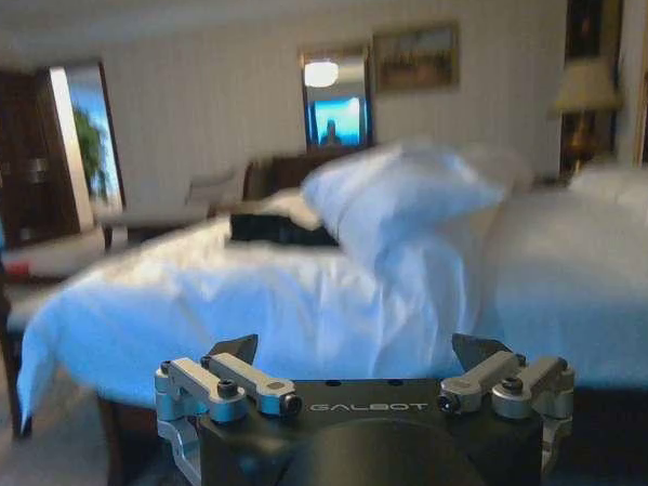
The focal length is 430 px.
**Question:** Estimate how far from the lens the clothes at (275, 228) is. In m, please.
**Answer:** ~1.29 metres.

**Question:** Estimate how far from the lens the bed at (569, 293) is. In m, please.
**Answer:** ~0.85 metres.

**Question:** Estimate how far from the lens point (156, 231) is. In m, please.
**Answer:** ~4.36 metres.

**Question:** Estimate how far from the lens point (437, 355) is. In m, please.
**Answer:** ~0.79 metres.

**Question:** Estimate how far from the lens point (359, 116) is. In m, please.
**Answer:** ~4.29 metres.

